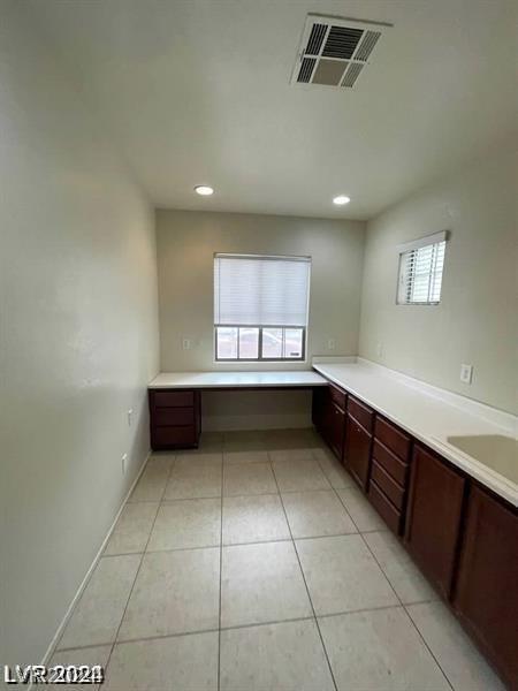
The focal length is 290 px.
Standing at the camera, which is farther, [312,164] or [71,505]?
[312,164]

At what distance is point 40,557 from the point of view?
1217 mm

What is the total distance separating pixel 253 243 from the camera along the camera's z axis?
3432mm

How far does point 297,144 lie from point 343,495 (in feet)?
8.91

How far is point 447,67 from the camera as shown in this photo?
1.31 meters

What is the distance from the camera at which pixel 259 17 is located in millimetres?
1112

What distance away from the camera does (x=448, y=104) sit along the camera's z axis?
1.54 m

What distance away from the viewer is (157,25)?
1.15 meters

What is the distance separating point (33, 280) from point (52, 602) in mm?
1427

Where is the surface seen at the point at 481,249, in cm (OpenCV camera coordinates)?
(153, -66, 200)

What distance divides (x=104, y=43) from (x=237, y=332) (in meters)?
2.66

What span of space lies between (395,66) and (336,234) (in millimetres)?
2286

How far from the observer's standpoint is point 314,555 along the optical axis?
6.09ft

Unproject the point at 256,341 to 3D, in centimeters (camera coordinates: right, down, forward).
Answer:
(-4, -5, 367)

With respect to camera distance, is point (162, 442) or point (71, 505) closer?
point (71, 505)

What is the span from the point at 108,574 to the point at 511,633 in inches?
77.1

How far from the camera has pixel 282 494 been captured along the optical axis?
248 centimetres

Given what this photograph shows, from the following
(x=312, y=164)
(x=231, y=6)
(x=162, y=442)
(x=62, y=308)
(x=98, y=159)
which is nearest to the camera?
(x=231, y=6)

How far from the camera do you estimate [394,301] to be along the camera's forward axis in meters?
3.00

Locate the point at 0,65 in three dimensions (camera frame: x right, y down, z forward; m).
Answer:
(-0.87, -0.95, 0.98)

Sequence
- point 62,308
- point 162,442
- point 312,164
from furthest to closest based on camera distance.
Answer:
point 162,442 → point 312,164 → point 62,308

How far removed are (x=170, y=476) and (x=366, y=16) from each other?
3176mm

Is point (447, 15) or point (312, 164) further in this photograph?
point (312, 164)
